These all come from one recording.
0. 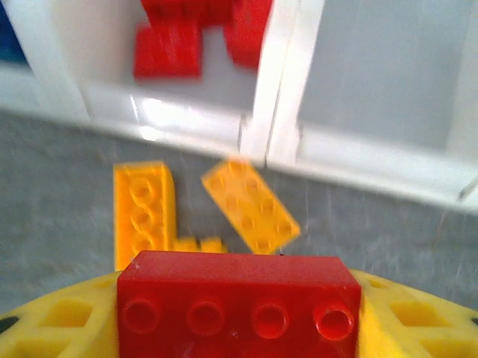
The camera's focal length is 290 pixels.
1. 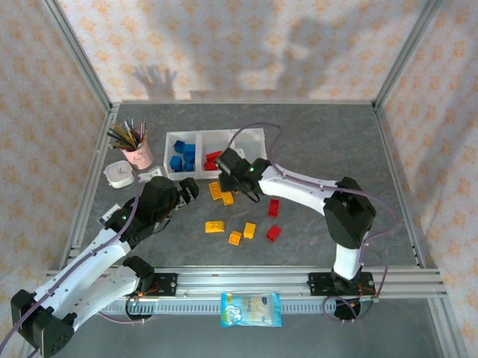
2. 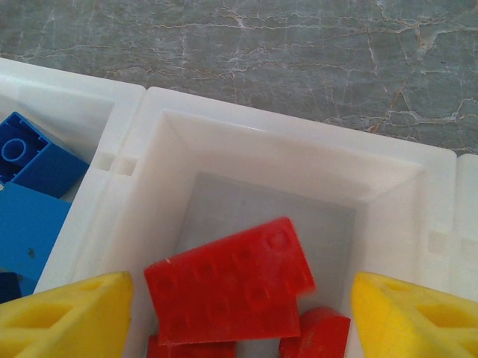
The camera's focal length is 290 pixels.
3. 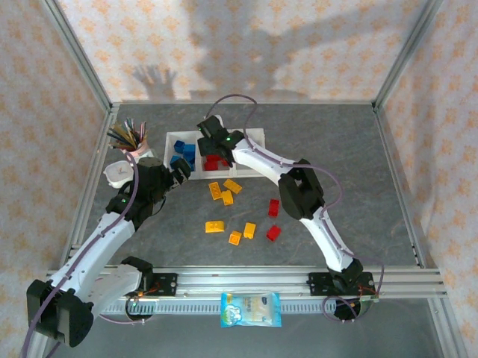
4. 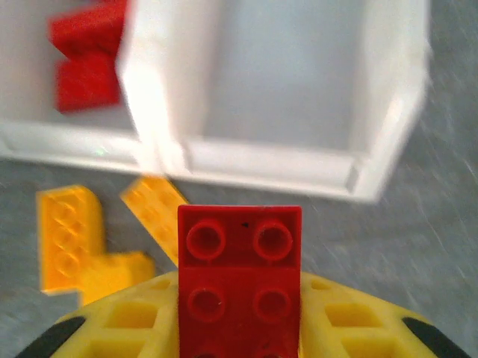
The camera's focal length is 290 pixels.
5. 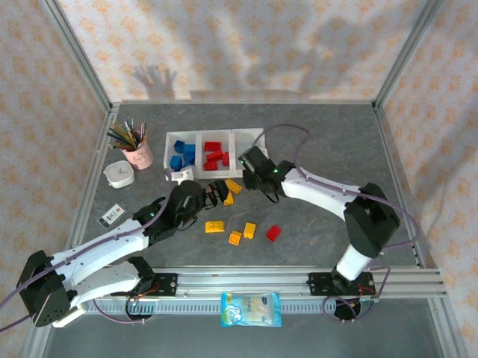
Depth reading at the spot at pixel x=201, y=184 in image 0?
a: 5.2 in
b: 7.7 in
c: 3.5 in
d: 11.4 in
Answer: b
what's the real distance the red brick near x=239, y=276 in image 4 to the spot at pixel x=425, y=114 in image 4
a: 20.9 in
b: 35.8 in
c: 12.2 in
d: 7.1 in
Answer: d
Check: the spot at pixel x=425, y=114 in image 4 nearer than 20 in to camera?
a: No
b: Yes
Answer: b
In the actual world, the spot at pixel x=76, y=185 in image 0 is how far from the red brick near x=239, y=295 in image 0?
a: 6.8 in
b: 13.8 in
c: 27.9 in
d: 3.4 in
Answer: a
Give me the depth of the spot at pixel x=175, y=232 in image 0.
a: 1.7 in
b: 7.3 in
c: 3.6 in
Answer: b
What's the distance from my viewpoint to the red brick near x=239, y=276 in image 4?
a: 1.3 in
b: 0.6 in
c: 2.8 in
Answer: c
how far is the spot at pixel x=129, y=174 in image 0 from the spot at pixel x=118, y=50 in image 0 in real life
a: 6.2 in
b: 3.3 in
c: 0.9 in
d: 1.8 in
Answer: b
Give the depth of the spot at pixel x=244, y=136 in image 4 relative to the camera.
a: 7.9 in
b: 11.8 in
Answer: a
